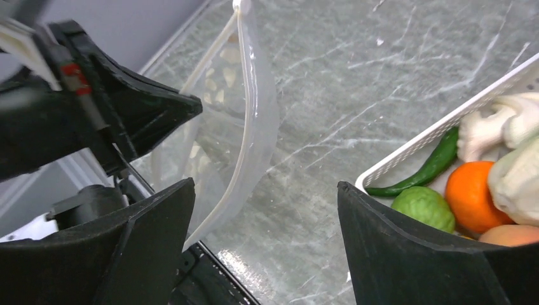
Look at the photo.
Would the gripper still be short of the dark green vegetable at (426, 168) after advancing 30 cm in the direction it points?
no

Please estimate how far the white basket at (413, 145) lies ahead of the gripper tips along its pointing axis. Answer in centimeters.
around 13.6 cm

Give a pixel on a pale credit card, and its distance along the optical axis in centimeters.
I don't see a pale credit card.

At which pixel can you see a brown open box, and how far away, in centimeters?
There isn't a brown open box in this view.

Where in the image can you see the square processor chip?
I don't see any square processor chip in this image.

